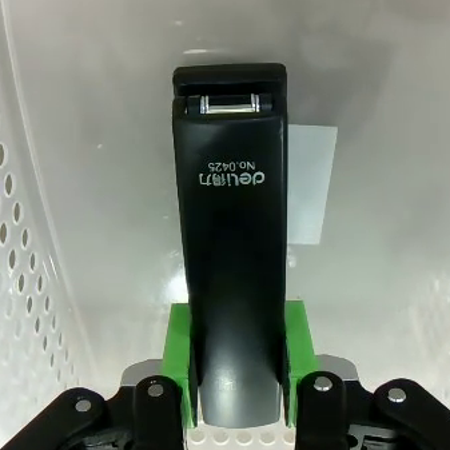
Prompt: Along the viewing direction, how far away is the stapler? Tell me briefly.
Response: Relative to the camera, the stapler sits at a depth of 11.6 centimeters.

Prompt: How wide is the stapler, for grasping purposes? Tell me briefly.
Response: Side to side, the width of the stapler is about 2.5 centimeters.

